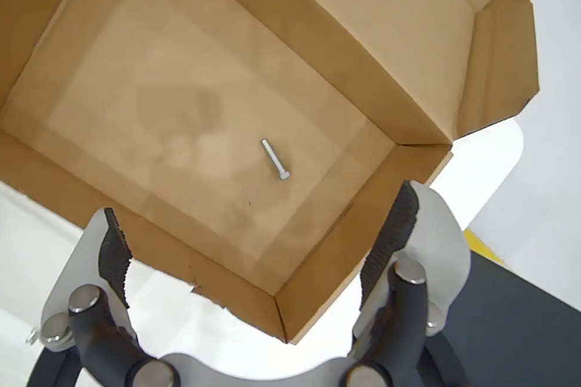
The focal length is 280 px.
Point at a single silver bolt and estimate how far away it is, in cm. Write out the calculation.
Position in the image: (274, 158)
Opposite edges: (264, 138), (286, 178)
Size in pixels = sqrt((286 - 264)^2 + (178 - 138)^2) = 46 px
Actual size ≈ 4.1 cm
Depth = focal length * actual size / size in pixels = 280 * 4.1 / 46 = 25.0 cm
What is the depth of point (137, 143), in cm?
24.7
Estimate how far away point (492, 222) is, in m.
1.173
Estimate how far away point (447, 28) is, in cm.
24.8
